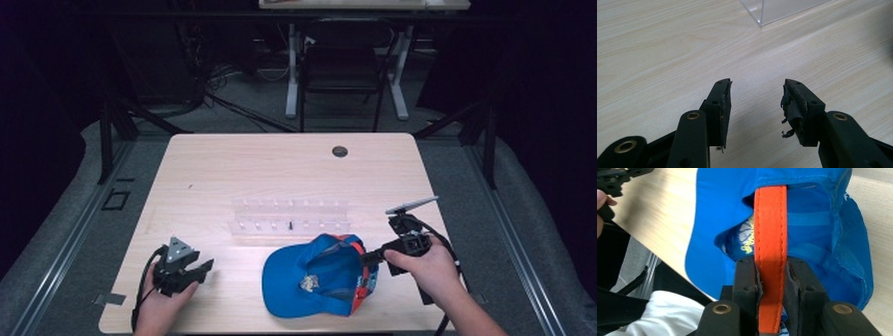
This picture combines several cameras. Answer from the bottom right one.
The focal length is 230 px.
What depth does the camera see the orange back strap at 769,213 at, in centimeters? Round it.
The depth is 10 centimeters.
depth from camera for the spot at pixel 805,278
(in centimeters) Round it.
Close to 8 centimeters.
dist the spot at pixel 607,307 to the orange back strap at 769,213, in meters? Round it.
0.54 meters or so.
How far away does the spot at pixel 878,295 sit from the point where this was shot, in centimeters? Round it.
Estimated at 18 centimeters.
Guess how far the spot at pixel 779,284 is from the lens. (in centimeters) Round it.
Approximately 10 centimeters.
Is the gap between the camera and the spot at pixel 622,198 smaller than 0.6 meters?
yep
